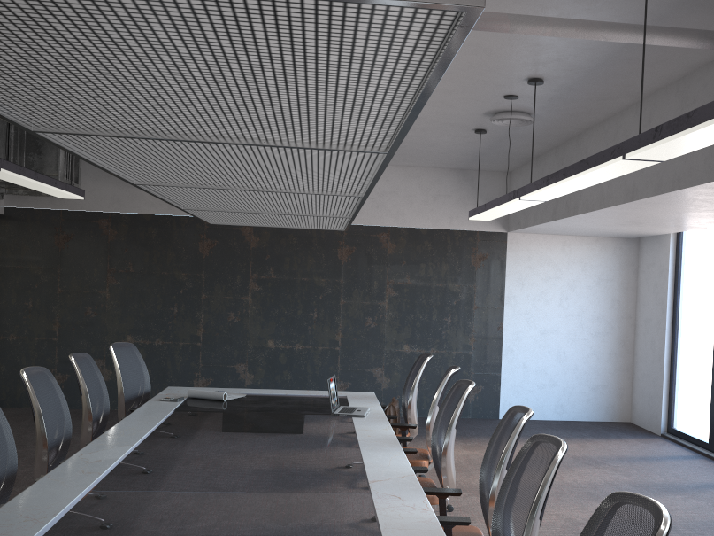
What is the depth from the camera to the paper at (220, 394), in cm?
675.6
